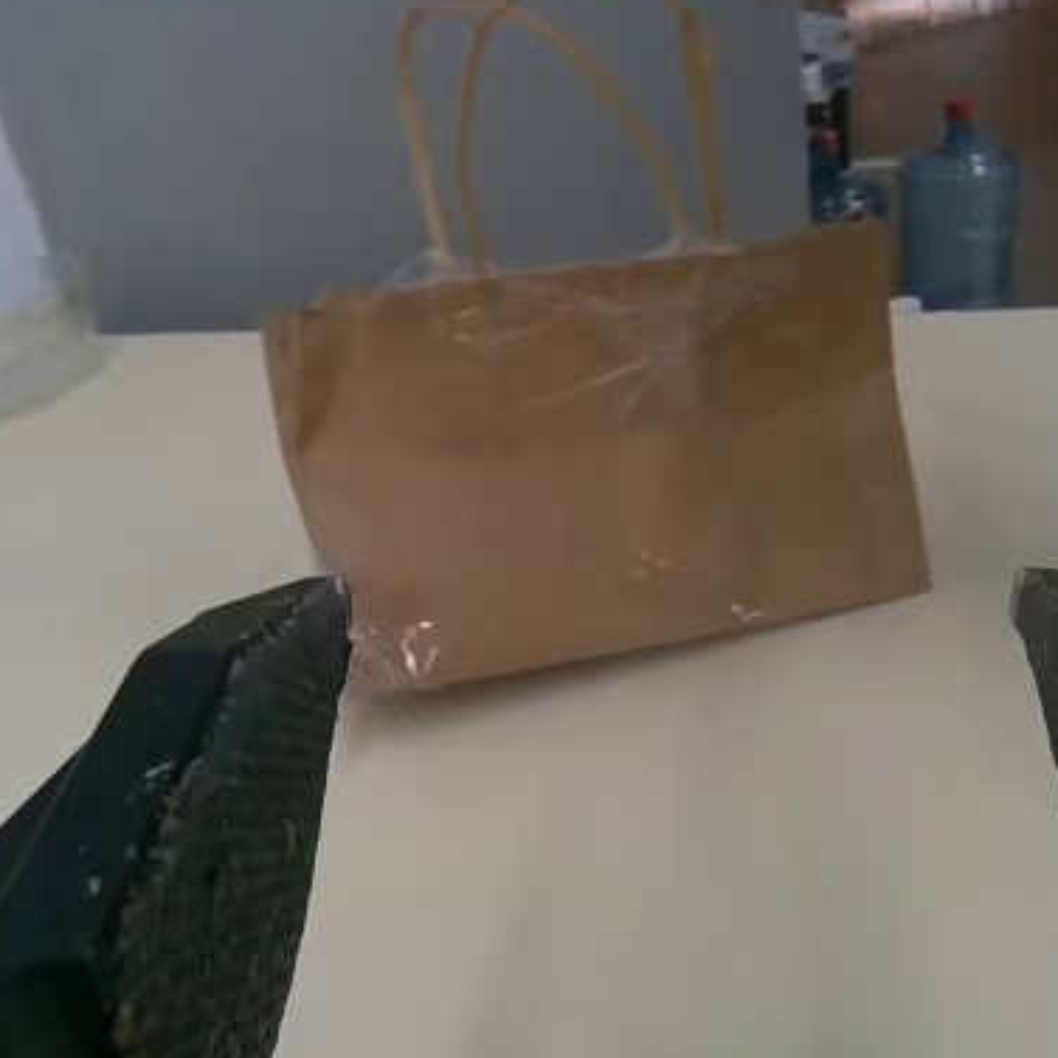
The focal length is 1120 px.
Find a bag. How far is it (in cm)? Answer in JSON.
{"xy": [586, 460], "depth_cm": 33.9}
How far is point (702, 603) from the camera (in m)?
0.354
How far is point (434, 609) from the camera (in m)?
0.340
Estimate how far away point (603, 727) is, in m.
0.337
